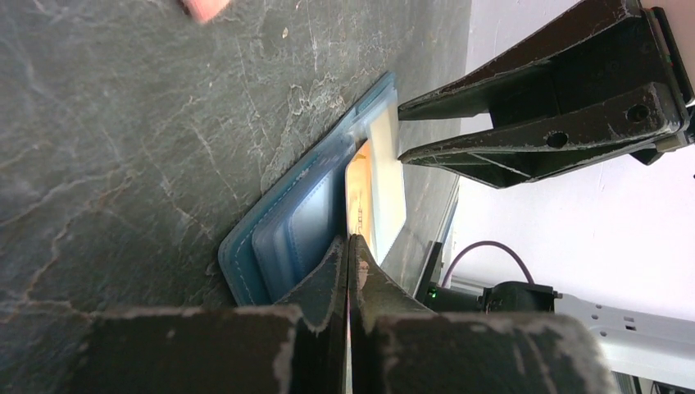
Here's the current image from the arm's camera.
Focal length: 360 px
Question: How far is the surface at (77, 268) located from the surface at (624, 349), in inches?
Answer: 17.3

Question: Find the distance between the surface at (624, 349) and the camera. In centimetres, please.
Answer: 34.0

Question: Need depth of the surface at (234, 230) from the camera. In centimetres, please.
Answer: 10.4

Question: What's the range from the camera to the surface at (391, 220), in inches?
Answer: 8.7

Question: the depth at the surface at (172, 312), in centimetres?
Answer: 3.3

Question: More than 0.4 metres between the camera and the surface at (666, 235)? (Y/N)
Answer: Y

